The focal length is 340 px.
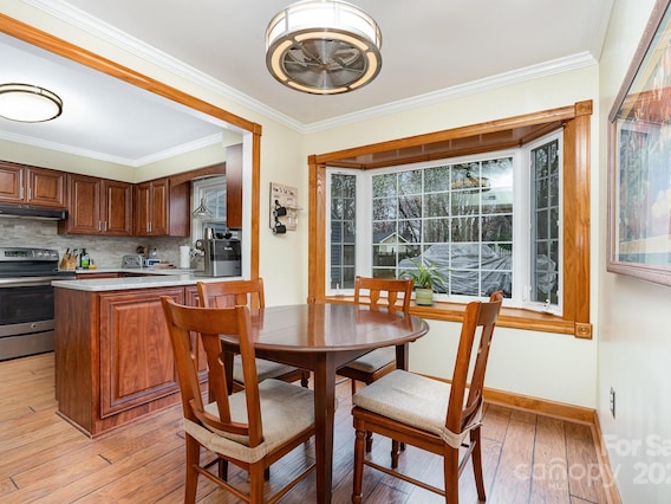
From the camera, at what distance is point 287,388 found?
1.59 meters

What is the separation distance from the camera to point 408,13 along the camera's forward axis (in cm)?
190

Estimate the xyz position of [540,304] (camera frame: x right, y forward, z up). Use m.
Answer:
(1.59, 2.56, -0.41)

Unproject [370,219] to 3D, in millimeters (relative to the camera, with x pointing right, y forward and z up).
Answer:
(376, 3567, 346)

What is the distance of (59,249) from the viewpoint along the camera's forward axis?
4571 mm

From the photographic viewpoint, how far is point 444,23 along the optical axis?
1.98 metres

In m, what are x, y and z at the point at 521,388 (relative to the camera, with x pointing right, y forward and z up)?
(1.36, 2.42, -1.00)

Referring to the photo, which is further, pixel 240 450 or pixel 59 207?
pixel 59 207

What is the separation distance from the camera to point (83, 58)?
199 centimetres

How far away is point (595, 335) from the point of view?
214 centimetres

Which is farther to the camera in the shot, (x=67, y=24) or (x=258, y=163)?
(x=258, y=163)

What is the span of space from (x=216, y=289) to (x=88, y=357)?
0.93m

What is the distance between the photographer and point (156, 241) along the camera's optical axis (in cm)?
522

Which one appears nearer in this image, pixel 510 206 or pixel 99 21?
pixel 99 21

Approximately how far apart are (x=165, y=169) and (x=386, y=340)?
430cm

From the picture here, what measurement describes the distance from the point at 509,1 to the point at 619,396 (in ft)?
6.82

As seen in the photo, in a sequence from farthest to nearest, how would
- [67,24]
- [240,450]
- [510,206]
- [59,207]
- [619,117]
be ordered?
[59,207]
[510,206]
[67,24]
[619,117]
[240,450]

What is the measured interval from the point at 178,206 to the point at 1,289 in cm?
195

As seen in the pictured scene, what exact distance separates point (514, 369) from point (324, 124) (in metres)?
2.81

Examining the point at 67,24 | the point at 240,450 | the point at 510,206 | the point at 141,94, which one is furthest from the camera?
the point at 510,206

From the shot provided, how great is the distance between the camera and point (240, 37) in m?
2.16

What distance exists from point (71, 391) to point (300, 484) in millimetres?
1716

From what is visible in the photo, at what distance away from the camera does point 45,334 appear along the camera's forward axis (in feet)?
12.7
